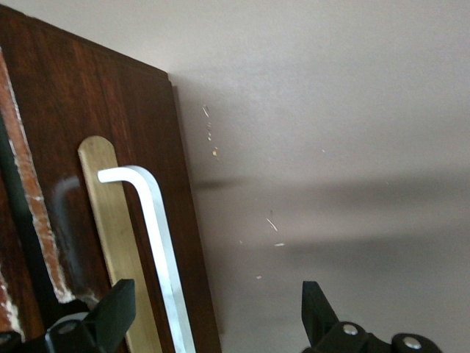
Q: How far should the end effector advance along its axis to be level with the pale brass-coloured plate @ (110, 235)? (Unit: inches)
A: approx. 0.3 in
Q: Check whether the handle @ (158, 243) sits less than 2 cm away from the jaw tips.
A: no
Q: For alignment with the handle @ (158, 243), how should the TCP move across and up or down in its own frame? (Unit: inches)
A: 1.4 in left and 0.9 in up
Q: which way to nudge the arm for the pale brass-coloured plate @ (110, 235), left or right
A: left
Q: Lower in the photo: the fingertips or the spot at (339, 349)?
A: the spot at (339, 349)
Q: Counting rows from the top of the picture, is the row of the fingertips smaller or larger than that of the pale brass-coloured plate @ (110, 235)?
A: larger
